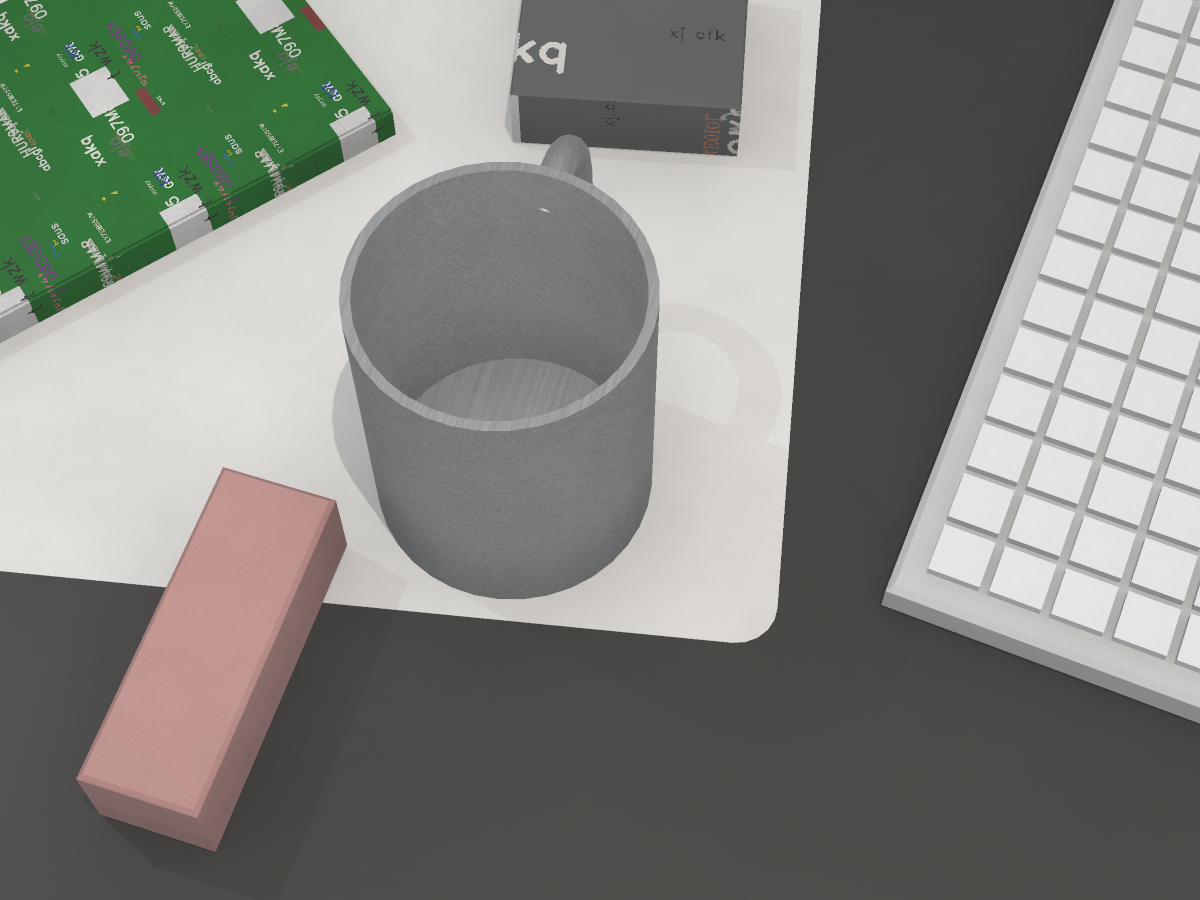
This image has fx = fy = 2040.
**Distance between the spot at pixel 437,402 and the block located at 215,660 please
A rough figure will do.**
roughly 12 centimetres

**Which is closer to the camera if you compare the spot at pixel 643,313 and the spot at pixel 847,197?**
It's the spot at pixel 643,313.

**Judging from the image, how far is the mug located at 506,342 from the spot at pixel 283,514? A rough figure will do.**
About 10 centimetres apart.

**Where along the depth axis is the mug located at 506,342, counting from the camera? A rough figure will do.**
Its depth is about 65 centimetres.

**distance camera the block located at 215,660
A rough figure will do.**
About 58 centimetres.

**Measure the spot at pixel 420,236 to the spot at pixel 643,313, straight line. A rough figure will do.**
Just about 7 centimetres.

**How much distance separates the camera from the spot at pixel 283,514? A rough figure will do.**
60 centimetres.

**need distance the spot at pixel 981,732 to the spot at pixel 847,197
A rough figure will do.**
Approximately 19 centimetres.

